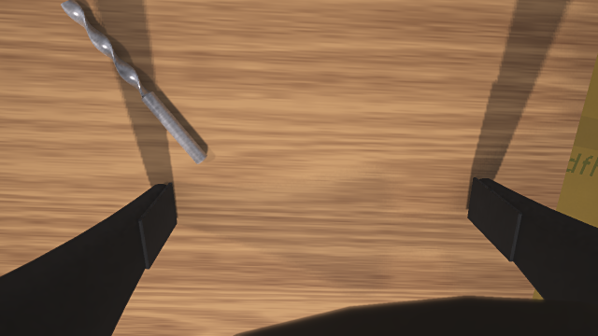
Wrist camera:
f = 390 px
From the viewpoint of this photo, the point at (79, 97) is 12 centimeters away.
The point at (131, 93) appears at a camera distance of 12 centimeters.
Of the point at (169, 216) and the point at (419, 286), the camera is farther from the point at (419, 286).
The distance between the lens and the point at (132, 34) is 12 centimeters.
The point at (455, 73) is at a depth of 12 centimeters.
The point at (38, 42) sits 12 centimeters from the camera.
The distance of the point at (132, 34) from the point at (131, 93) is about 2 centimeters.
